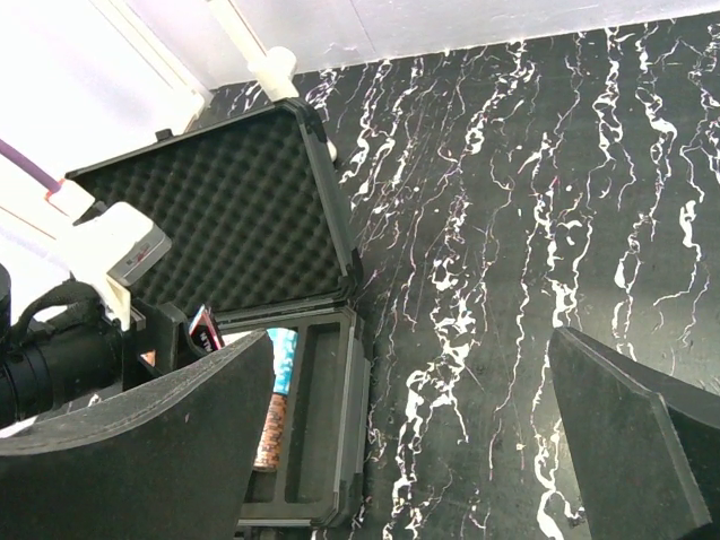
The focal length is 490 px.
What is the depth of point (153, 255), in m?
0.32
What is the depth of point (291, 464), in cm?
45.7
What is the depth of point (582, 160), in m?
0.55
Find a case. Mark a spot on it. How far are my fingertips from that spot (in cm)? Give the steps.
Where the fingertips would meet: at (412, 336), depth ≈ 14.9 cm
Case: at (233, 184), depth ≈ 53.3 cm
Ahead = object depth − fingertip depth = 53.3 − 14.9 = 38.4 cm
Right of the fingertips ≈ -20.1 cm
Down from the fingertips ≈ -11.6 cm
Distance = √(ahead² + right² + down²) = √(38.4² + (-20.1)² + (-11.6)²) = 44.9 cm
